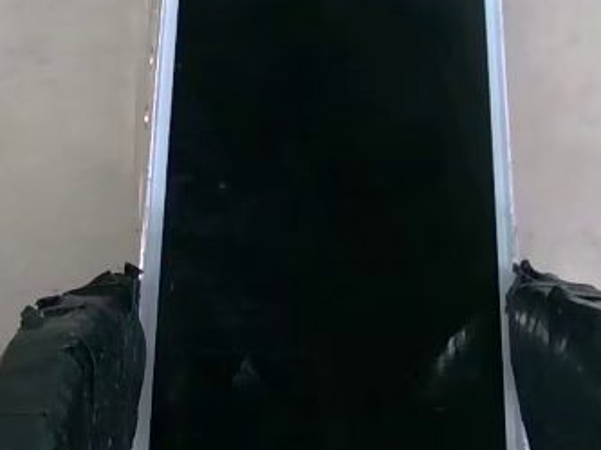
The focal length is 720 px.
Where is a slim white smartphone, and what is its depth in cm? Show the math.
Position in the image: (327, 286)
Endpoints: (145, 266), (511, 266)
Span in the image = 511 - 145 = 366 px
Physical span ≈ 5.2 cm
Depth = focal length × physical span / span in the image = 720 × 5.2 / 366 = 10.2 cm
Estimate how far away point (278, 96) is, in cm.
10.5
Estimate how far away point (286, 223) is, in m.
0.10
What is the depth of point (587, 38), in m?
0.12
